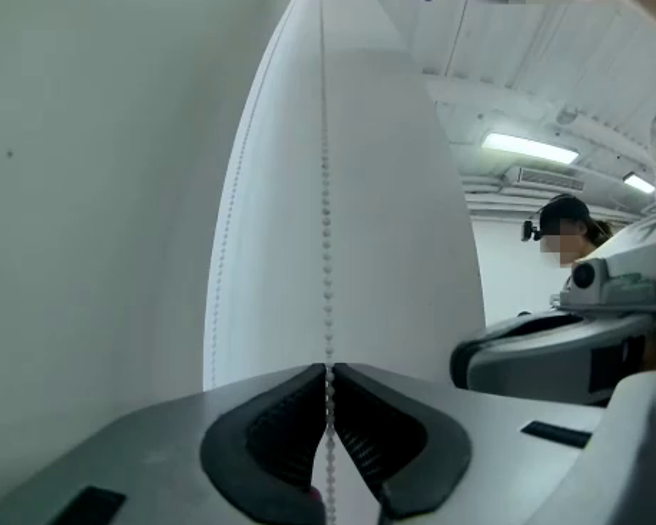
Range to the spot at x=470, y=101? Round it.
4 feet.
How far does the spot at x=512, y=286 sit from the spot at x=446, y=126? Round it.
7 feet.
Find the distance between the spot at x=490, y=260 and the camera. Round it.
8 feet.
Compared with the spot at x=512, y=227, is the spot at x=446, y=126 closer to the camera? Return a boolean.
True
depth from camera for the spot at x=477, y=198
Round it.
7 feet.
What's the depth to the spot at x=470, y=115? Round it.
5 feet.
